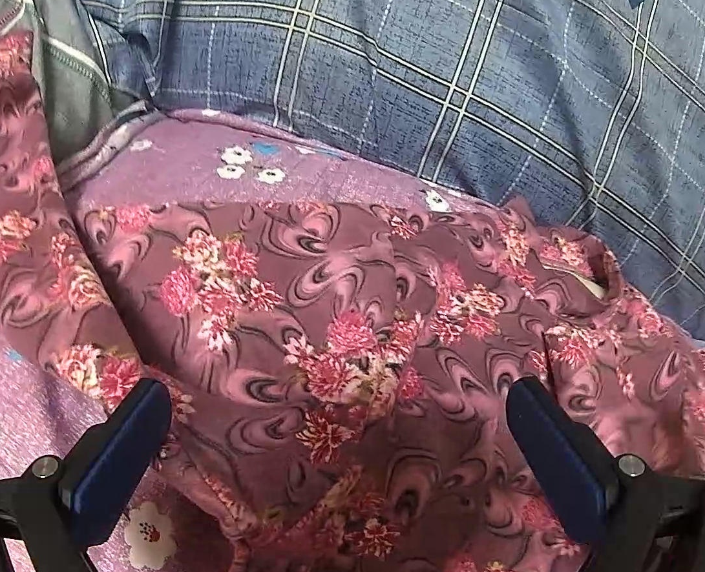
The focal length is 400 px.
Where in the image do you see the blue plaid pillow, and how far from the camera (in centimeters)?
(455, 37), 26.0 centimeters

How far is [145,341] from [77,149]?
19.4cm

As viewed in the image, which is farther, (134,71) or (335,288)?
(134,71)

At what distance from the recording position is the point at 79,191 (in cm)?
20.7

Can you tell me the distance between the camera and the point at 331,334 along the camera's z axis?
18.2 cm

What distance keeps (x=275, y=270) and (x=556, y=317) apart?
0.19 metres

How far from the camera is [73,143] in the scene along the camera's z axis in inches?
9.22

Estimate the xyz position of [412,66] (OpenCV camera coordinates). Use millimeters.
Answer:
(49, -172, 276)

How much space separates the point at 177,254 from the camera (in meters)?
0.18

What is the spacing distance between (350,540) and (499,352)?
13.4 cm

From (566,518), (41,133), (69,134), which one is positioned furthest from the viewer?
(69,134)

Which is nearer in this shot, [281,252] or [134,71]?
[281,252]

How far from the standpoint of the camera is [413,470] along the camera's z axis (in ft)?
0.51

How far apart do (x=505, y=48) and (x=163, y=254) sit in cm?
28.7

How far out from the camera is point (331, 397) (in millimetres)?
156

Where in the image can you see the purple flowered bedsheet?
(3, 392)

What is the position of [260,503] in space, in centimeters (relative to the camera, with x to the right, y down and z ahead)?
(-2.7, 6.6, 10.5)

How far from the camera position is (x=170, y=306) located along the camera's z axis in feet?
0.55

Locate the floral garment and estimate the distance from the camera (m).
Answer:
(333, 334), 0.182 m

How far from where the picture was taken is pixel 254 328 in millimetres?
170
